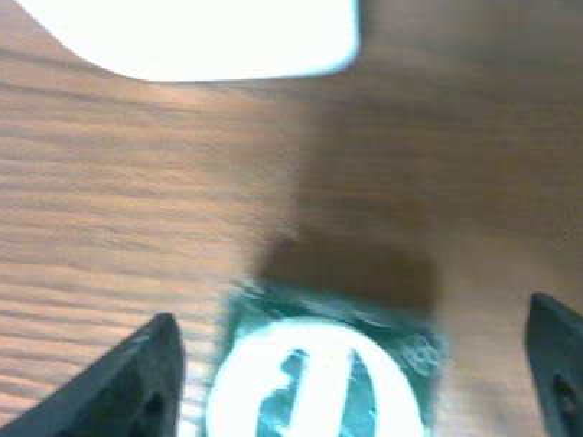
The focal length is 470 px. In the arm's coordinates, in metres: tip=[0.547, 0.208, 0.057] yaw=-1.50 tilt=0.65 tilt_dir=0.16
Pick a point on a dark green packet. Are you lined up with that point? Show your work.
Dark green packet: pixel (371, 362)
Spot straight below the gripper: (350, 326)
Offset right in the image ≈ 0.006 m
Offset up in the image ≈ -0.009 m
Image right, in the arm's axes = (cos(yaw), sin(yaw)) = (cos(-1.50), sin(-1.50)) = (0.071, -0.997)
Image up, in the arm's axes = (-sin(yaw), cos(yaw)) = (0.997, 0.071)
Move = offset right × image right + offset up × image up = 0.006 × (0.071, -0.997) + (-0.009) × (0.997, 0.071) = (-0.009, -0.007) m
Target = tip + move = (0.547, 0.208) + (-0.009, -0.007) = (0.538, 0.201) m
Length of the move = √((-0.009)² + (-0.007)²) = 0.011 m
Lined up (within 0.02 m)? 0.011 < 0.02, so yes
